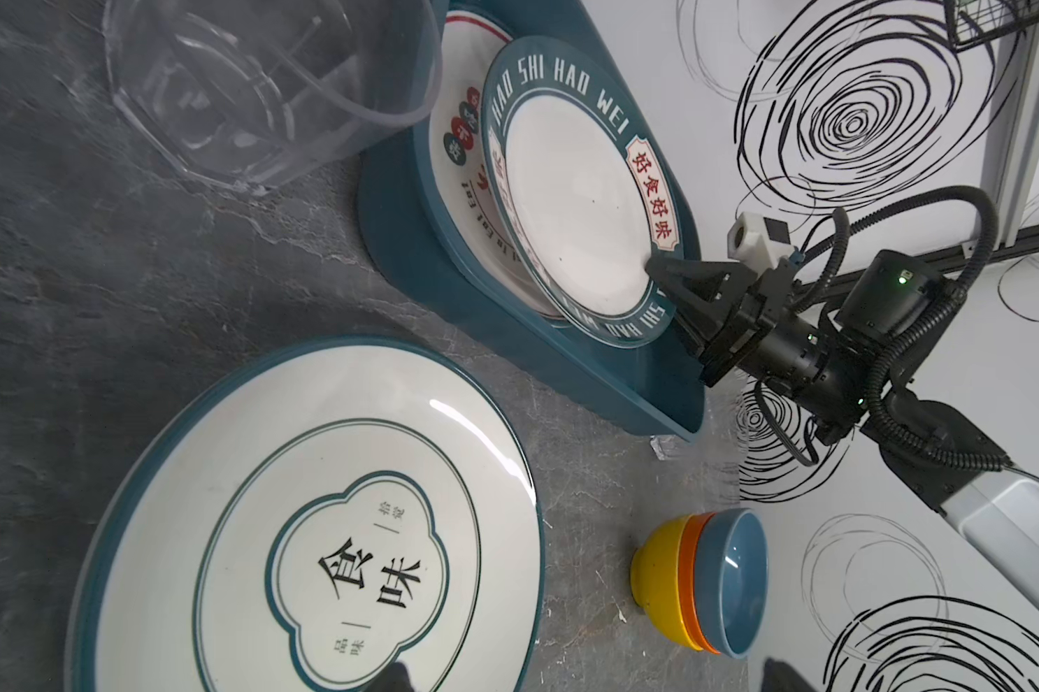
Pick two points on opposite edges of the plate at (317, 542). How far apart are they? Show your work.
Physical size ≈ 19.6 cm
Edge pixels: (78, 584), (540, 578)
Apparent size = √((540 - 78)² + (584 - 578)²) = 462 px
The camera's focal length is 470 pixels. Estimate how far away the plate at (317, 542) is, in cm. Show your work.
Depth = focal length × physical size / apparent size = 470 × 19.6 / 462 = 19.9 cm
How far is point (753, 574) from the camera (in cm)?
43.8
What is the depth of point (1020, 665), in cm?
60.7
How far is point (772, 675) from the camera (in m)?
0.09
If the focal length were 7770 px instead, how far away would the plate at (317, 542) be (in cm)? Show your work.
Depth = focal length × physical size / apparent size = 7770 × 19.6 / 462 = 329.6 cm
